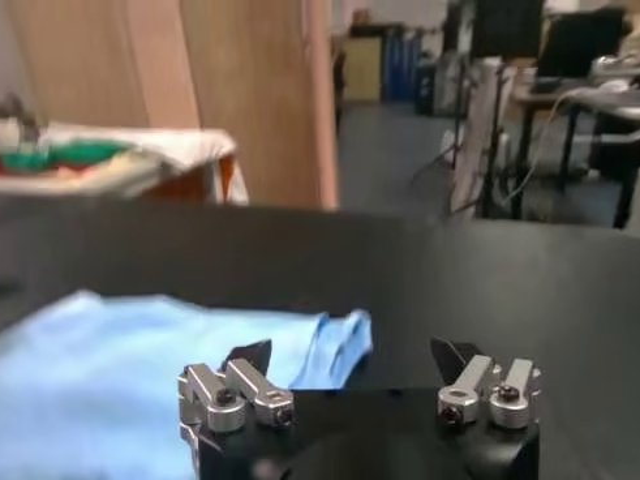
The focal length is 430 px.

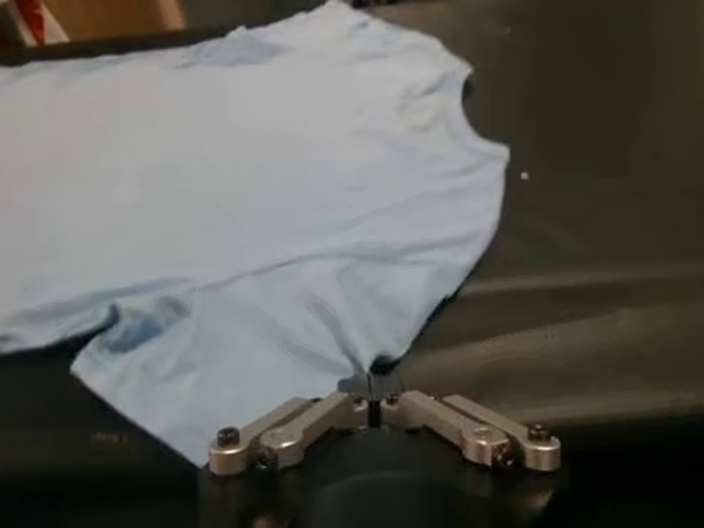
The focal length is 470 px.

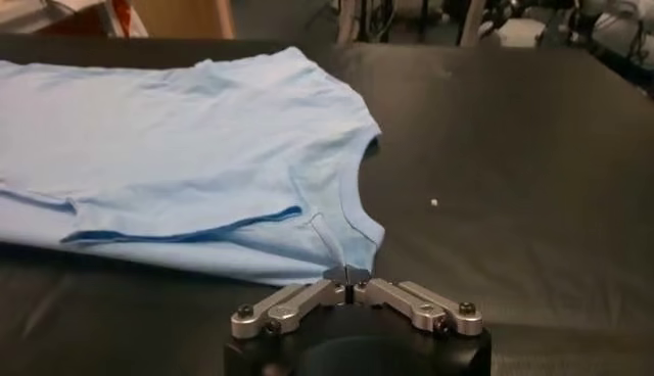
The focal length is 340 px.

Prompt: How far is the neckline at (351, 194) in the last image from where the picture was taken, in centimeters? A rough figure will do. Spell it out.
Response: twenty-eight centimetres

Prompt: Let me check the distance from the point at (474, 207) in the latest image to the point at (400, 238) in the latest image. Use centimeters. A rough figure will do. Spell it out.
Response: eight centimetres

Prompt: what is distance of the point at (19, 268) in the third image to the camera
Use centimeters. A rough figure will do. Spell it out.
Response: twenty-five centimetres

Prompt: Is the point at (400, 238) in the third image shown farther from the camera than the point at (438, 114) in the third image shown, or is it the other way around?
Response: the point at (438, 114) in the third image shown

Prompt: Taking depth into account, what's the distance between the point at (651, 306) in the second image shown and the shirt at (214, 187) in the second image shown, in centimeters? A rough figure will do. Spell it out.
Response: thirty-two centimetres

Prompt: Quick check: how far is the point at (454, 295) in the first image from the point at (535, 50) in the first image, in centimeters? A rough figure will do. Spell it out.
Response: one hundred eighty centimetres

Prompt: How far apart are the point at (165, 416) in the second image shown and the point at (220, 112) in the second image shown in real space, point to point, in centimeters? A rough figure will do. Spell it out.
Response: thirty-two centimetres

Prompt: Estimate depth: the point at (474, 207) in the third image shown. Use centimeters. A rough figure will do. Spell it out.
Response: twenty-nine centimetres

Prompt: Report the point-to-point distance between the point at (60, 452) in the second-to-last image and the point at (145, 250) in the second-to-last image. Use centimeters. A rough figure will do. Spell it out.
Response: fifteen centimetres

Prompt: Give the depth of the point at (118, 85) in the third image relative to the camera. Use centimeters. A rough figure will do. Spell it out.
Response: forty-five centimetres

